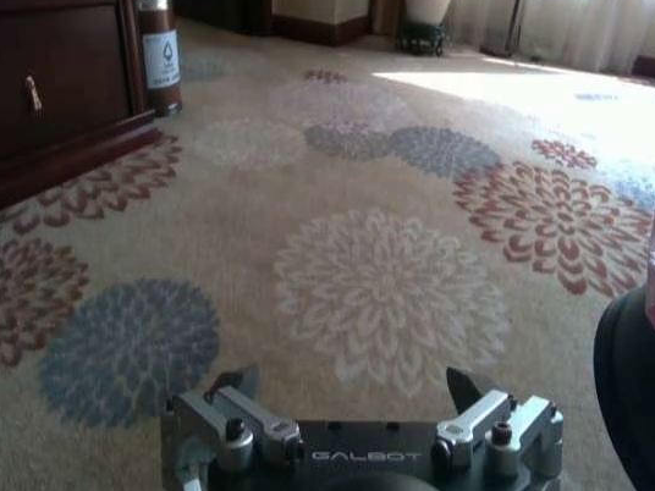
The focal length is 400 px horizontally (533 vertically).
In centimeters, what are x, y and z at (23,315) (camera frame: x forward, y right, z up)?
(61.9, -47.0, -8.2)

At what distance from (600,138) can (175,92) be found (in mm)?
1568

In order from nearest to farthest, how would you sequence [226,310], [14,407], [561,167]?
[14,407], [226,310], [561,167]

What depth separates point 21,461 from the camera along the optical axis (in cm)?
45.7

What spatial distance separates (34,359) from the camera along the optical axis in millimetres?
560

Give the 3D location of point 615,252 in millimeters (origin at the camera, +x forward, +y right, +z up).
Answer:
(902, 667, -11)

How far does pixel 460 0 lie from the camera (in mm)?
2861

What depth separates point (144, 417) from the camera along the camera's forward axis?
510 mm

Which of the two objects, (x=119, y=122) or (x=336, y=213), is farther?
(x=119, y=122)

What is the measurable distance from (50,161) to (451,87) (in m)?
1.645

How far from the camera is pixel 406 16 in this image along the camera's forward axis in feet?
8.008

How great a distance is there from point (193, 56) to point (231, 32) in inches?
23.88

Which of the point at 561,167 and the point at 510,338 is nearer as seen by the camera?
the point at 510,338

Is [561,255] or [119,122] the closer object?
[561,255]

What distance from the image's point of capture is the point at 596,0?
8.074 feet

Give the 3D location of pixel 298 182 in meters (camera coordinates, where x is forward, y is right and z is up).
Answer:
(1.027, -0.073, 0.122)

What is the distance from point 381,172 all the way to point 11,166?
86.2cm

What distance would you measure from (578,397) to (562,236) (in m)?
0.435

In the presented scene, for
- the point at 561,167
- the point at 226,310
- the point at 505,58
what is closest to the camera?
the point at 226,310

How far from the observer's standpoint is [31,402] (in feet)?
1.677

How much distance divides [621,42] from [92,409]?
3.199m

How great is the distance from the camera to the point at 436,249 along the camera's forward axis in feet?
2.780

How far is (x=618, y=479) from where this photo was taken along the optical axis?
49.6 cm
